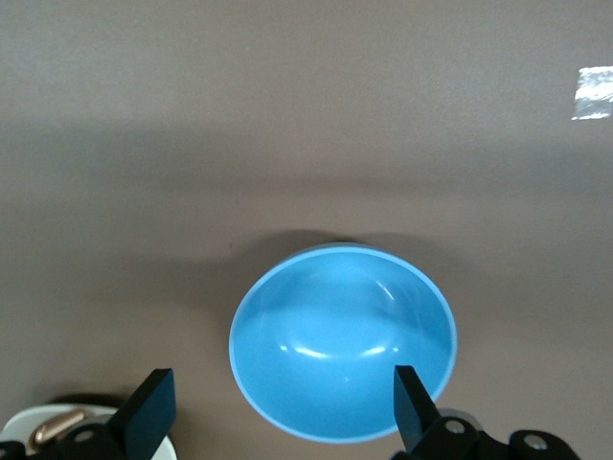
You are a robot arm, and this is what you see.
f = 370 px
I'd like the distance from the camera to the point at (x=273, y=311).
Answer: 25.4 cm.
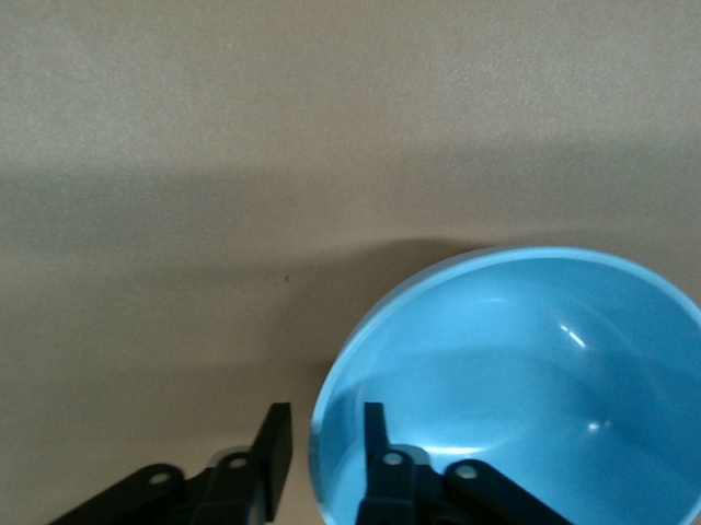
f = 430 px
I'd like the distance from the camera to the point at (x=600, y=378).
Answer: 16.9 cm.
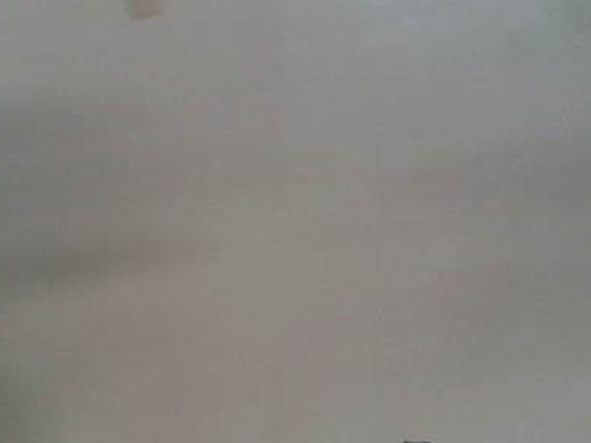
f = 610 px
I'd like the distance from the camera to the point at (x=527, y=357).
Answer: 60.0 cm.
